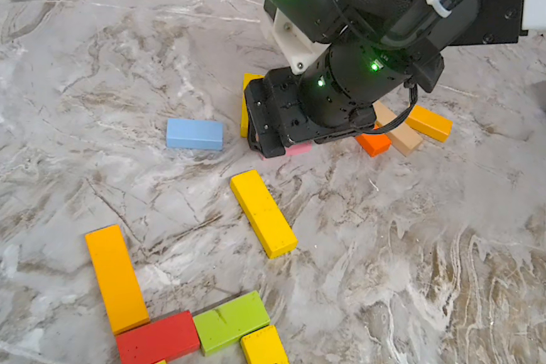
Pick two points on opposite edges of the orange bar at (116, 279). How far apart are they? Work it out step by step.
Real span ≈ 9.1 cm
Edge pixels: (100, 229), (132, 329)
Apparent span = √((132 − 100)² + (329 − 229)²) = 105 px
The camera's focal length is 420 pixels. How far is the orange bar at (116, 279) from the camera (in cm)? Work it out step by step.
Depth = focal length × real span ÷ apparent span = 420 × 9.1 ÷ 105 = 36.4 cm
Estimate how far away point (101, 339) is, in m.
0.343
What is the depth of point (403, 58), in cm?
27.3
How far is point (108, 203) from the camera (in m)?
0.409
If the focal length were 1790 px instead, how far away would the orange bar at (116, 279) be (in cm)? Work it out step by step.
Depth = focal length × real span ÷ apparent span = 1790 × 9.1 ÷ 105 = 155.1 cm
